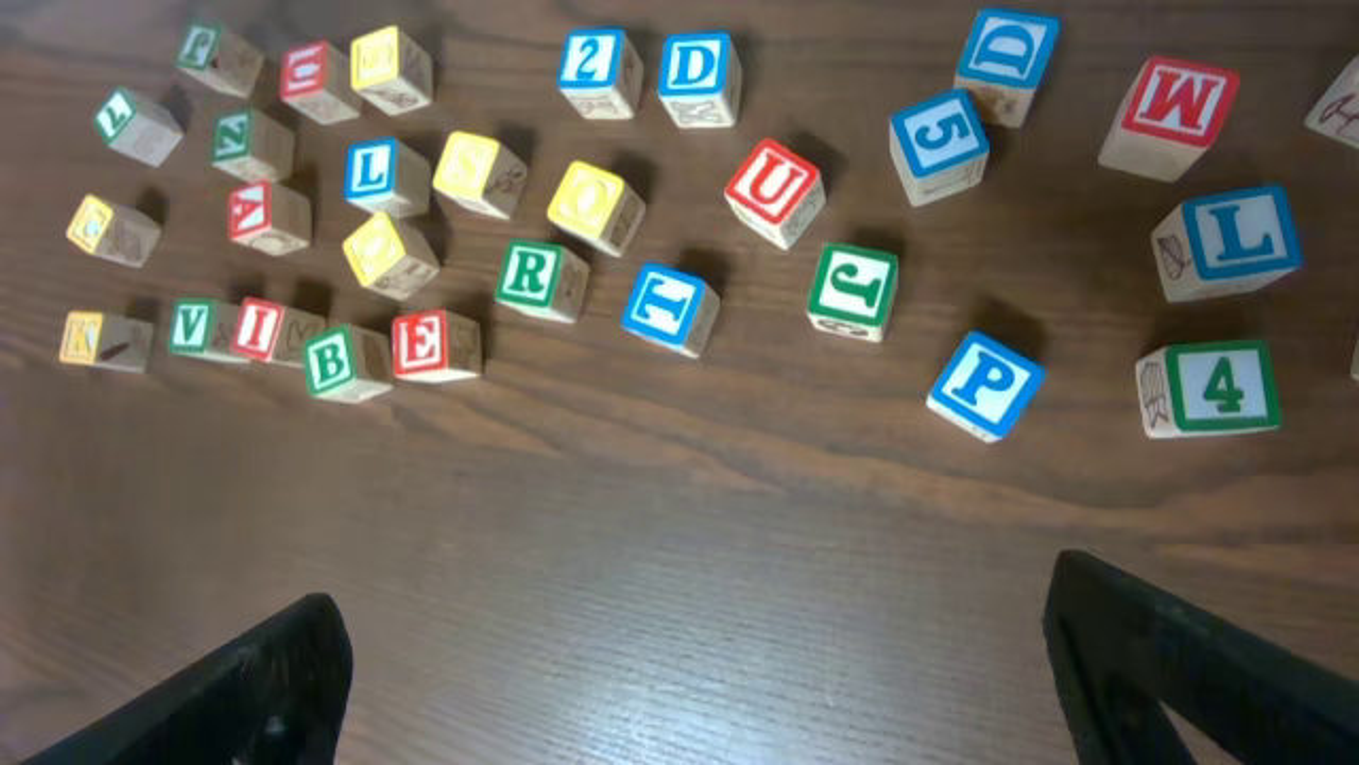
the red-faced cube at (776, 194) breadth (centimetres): 3.7
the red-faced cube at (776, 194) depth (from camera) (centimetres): 28.5
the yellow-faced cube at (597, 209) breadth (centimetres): 3.9
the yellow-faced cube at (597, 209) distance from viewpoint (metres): 0.310
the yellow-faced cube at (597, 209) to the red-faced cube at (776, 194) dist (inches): 3.2
